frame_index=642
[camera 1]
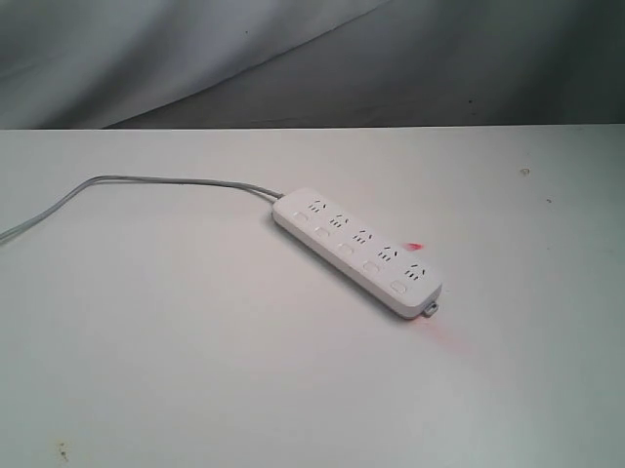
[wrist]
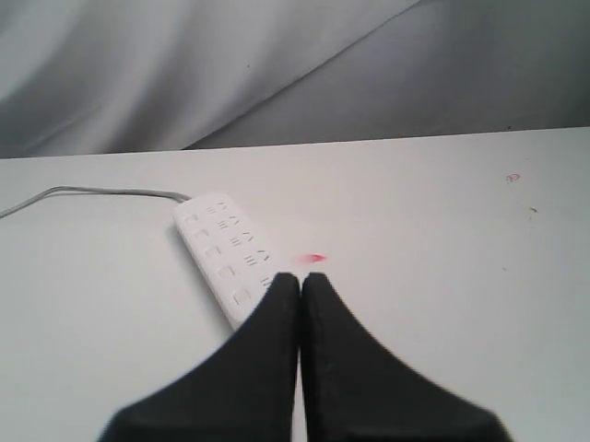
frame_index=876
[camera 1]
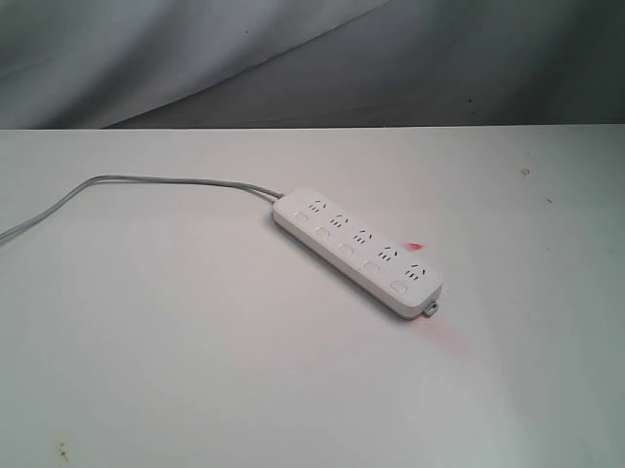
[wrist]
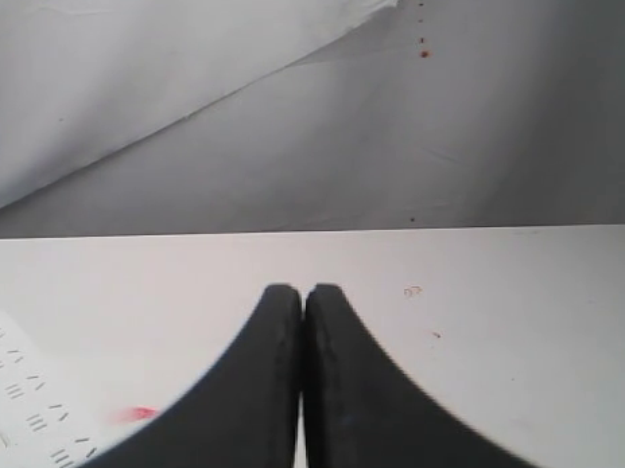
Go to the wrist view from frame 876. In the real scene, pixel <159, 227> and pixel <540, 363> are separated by 24 inches, point to point.
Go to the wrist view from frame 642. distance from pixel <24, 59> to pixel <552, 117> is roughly 41 inches
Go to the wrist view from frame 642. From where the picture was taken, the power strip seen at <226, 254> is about 18 inches away.
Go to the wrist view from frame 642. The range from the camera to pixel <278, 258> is 17 inches.
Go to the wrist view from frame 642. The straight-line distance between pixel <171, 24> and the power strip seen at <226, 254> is 22 inches.
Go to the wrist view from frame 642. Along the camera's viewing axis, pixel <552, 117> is 31 inches out.
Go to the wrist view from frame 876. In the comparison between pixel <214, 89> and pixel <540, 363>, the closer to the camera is pixel <540, 363>.
